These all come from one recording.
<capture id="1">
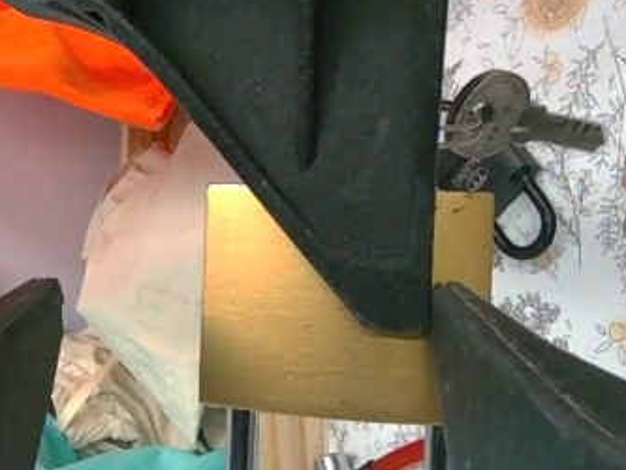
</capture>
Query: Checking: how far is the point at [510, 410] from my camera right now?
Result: about 10.7 centimetres
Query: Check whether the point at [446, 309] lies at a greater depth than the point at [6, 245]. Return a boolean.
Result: false
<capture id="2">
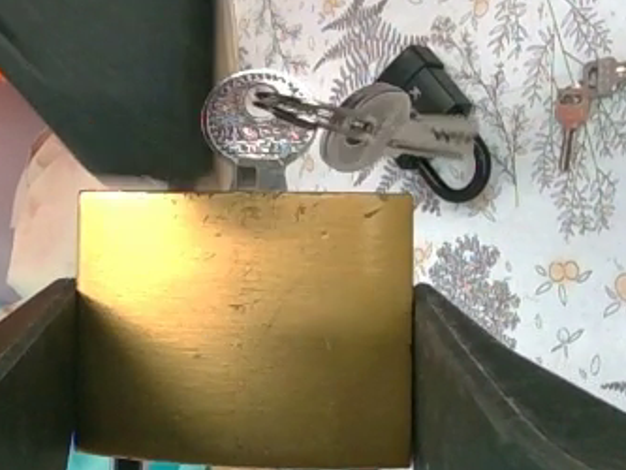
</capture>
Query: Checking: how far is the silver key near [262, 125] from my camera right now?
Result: about 13.1 centimetres
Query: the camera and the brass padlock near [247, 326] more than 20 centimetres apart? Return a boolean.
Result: false
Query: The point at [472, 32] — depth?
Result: about 45.3 centimetres
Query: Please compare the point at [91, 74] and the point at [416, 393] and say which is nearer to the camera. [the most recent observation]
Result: the point at [91, 74]
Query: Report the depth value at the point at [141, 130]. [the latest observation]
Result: about 10.1 centimetres
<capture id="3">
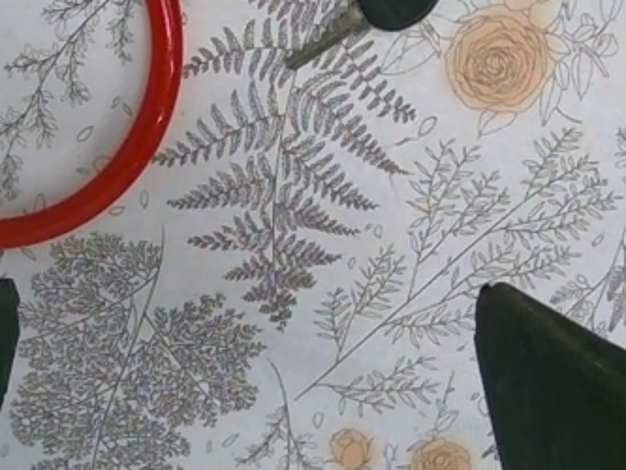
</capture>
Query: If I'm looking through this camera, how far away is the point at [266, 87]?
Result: about 31.2 centimetres
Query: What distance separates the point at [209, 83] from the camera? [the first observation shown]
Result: about 14.4 centimetres
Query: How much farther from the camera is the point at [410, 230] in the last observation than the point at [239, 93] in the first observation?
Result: 18.6 centimetres
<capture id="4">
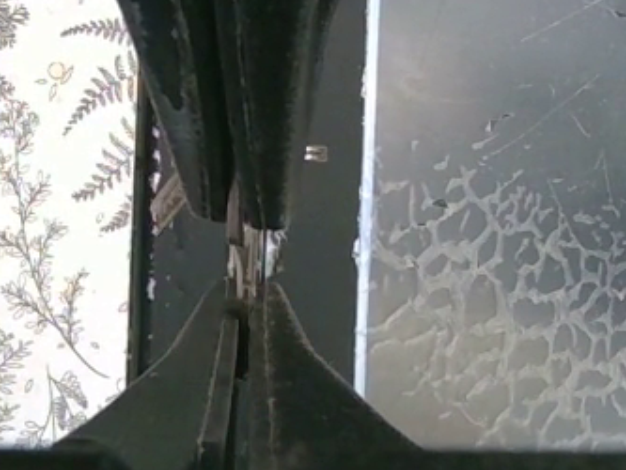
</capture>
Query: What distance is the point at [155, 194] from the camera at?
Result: about 37.5 centimetres
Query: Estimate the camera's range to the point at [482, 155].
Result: about 48.9 centimetres
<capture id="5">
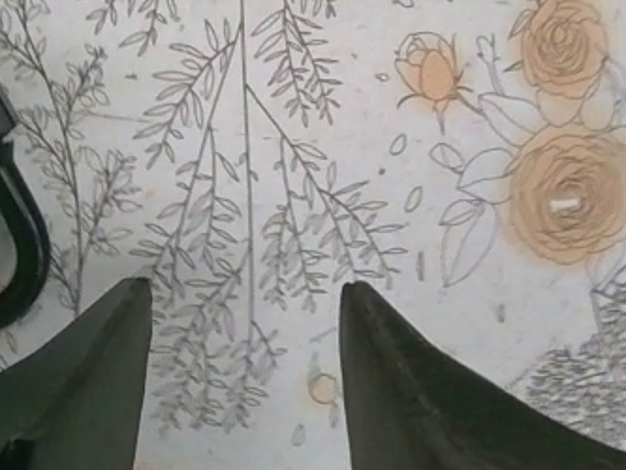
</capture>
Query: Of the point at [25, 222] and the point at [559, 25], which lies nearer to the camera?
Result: the point at [25, 222]
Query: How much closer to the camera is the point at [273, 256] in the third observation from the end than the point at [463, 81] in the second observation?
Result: 12.6 centimetres
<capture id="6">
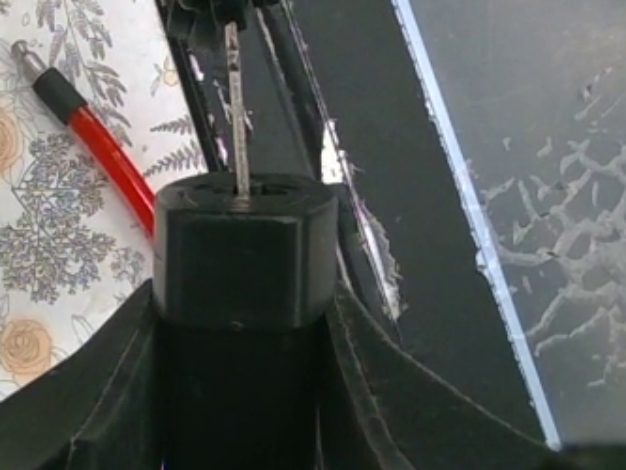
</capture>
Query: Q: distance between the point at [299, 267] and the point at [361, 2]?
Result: about 36.2 centimetres
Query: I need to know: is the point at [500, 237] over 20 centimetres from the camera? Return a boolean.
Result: true
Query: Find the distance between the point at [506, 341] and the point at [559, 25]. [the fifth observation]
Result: about 8.9 centimetres
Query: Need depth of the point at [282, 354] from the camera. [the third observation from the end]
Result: about 10.6 centimetres
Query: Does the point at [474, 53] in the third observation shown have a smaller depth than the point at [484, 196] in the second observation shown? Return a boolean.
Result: true
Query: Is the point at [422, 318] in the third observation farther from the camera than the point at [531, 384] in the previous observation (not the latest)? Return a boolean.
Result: true
